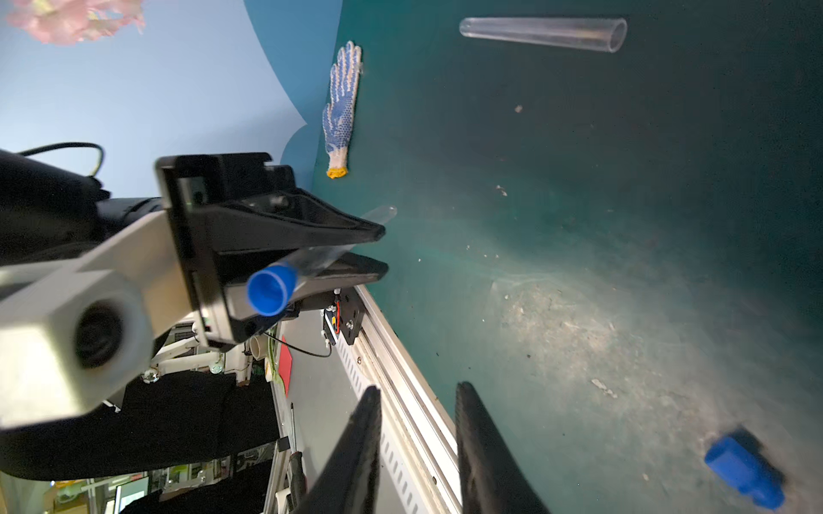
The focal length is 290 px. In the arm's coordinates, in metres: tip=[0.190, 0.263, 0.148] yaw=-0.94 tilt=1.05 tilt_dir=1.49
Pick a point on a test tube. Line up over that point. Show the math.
Test tube: pixel (598, 34)
Going straight down, the gripper lands at: (594, 349)
Gap right in the picture ≈ 0.019 m
Gap up in the picture ≈ 0.185 m
Picture right, in the arm's axes = (cos(yaw), sin(yaw)) = (cos(-0.94), sin(-0.94)) = (0.590, -0.808)
Picture up, in the arm's axes = (-sin(yaw), cos(yaw)) = (0.808, 0.590)
Move = gap right × picture right + gap up × picture up = 0.019 × (0.590, -0.808) + 0.185 × (0.808, 0.590) = (0.161, 0.094) m
Target = tip + move = (0.190, 0.263) + (0.161, 0.094) = (0.351, 0.357) m
Distance to move = √(0.161² + 0.094²) = 0.186 m
Lined up already (within 0.02 m)? 0.186 ≥ 0.02, so no
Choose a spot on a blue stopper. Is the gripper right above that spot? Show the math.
Blue stopper: pixel (270, 286)
Going straight down, the gripper lands at: (594, 349)
Gap right in the picture ≈ -0.044 m
Gap up in the picture ≈ 0.036 m
Picture right, in the arm's axes = (cos(yaw), sin(yaw)) = (cos(-0.94), sin(-0.94)) = (0.590, -0.808)
Picture up, in the arm's axes = (-sin(yaw), cos(yaw)) = (0.808, 0.590)
Move = gap right × picture right + gap up × picture up = -0.044 × (0.590, -0.808) + 0.036 × (0.808, 0.590) = (0.003, 0.057) m
Target = tip + move = (0.190, 0.263) + (0.003, 0.057) = (0.193, 0.320) m
Distance to move = √(0.003² + 0.057²) = 0.057 m
Lined up (within 0.02 m)? 0.057 ≥ 0.02, so no
